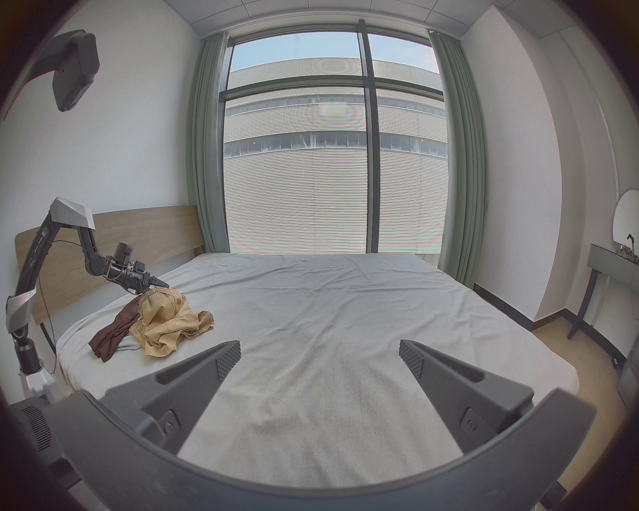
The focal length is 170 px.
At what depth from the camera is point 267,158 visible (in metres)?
1.43

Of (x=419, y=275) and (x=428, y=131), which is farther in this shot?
(x=428, y=131)

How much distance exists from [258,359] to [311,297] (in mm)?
367

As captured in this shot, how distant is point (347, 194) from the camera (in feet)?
4.93

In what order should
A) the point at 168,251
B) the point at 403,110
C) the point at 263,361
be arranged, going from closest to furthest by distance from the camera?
the point at 263,361, the point at 168,251, the point at 403,110

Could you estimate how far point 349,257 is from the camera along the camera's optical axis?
1.34 meters

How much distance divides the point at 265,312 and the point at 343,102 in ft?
6.01

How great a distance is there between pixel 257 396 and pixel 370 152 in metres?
1.67

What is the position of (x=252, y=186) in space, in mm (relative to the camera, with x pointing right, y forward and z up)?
(-626, 1489, 644)

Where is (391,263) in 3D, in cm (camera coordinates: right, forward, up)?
(52.2, 118.4, -5.5)

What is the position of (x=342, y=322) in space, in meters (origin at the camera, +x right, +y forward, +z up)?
(0.080, 0.571, -0.231)

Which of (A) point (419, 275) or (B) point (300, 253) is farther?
(B) point (300, 253)

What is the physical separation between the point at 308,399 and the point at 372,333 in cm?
28.3

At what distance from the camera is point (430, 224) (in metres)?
1.42

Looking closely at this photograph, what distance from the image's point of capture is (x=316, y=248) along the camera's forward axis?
1.62m

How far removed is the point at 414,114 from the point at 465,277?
164.3 cm

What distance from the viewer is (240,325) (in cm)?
55.3

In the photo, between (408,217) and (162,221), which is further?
(408,217)

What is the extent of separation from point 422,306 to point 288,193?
1362 millimetres

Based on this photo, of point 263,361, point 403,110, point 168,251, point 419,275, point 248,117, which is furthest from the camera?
point 248,117

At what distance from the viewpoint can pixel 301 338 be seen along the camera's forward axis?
0.50 metres

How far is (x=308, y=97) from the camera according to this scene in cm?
127.2

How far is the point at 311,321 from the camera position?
581 mm
